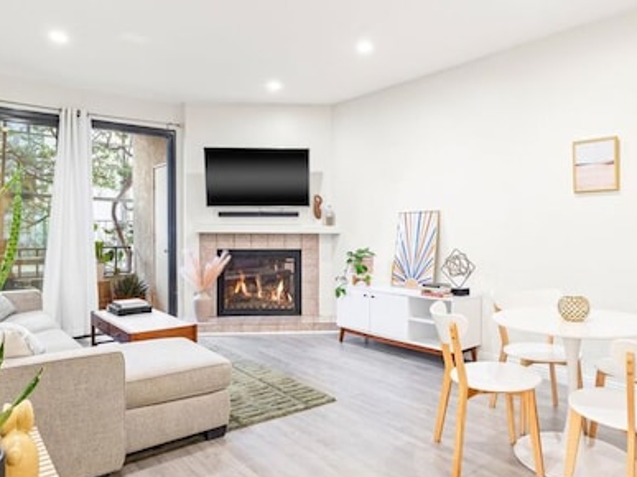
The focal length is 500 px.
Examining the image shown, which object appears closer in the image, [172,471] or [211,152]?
[172,471]

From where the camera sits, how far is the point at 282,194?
19.1 feet

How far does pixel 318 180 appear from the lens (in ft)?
19.4

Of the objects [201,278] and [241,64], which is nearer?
[241,64]

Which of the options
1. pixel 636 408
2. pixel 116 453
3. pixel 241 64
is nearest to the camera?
pixel 636 408

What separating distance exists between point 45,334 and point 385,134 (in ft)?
11.5

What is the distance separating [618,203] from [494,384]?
182 cm

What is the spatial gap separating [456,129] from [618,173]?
4.90 feet

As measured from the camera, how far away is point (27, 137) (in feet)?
17.2

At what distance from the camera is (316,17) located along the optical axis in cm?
346

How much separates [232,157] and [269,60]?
5.45 feet

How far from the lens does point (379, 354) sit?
4.55 metres

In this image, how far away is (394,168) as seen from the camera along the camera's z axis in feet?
16.7

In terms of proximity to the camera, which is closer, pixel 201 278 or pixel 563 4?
pixel 563 4

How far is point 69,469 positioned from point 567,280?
3245 mm

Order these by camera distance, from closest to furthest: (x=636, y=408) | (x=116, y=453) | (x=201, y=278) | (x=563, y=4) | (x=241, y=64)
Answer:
1. (x=636, y=408)
2. (x=116, y=453)
3. (x=563, y=4)
4. (x=241, y=64)
5. (x=201, y=278)

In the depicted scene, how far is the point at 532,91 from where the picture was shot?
3.80m

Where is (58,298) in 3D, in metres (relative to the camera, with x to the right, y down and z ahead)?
(-2.57, 0.59, 5.20)

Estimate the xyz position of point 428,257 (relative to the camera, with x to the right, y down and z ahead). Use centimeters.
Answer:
(104, 18, 464)

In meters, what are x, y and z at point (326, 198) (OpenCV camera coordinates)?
(0.11, -0.48, 5.91)

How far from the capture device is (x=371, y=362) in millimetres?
4288

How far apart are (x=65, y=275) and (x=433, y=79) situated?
409cm

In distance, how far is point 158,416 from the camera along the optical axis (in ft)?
8.62
